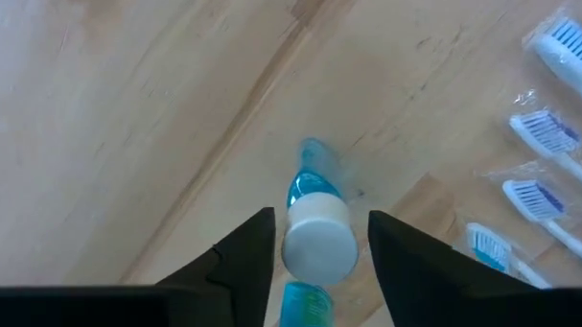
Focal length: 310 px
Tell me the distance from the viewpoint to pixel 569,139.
Estimated at 6.1 in.
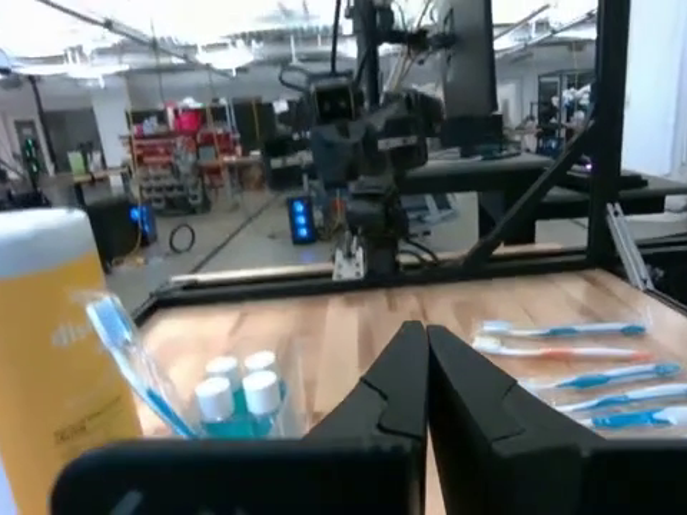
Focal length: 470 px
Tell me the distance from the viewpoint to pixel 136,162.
Estimated at 185.5 in.
